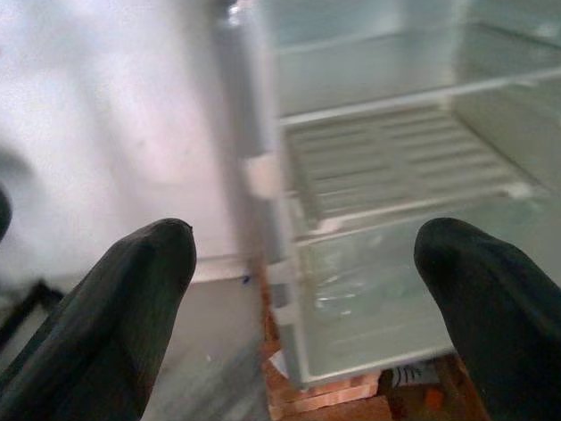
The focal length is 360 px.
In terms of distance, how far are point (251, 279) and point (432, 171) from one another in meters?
0.637

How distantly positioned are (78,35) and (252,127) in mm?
530

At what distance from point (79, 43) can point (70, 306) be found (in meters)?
0.721

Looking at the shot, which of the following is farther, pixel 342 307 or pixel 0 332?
pixel 0 332

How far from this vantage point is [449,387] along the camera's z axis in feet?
2.302

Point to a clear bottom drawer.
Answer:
(388, 300)

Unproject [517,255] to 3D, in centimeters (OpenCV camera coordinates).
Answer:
(4.8, 0.9, 7.3)

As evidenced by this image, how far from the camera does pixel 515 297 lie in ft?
0.210

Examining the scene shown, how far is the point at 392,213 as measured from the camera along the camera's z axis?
49.5 cm

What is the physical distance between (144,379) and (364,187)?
470mm

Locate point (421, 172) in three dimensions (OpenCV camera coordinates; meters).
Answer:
(0.205, -0.055, 0.525)

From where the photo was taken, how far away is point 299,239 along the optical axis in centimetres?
50.2

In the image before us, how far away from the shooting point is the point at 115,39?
24.96 inches

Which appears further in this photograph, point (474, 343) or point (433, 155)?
point (433, 155)

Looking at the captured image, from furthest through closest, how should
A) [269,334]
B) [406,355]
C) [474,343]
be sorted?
[269,334]
[406,355]
[474,343]

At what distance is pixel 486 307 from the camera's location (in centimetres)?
7.2

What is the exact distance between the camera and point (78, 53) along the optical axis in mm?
643

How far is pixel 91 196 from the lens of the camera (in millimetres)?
842
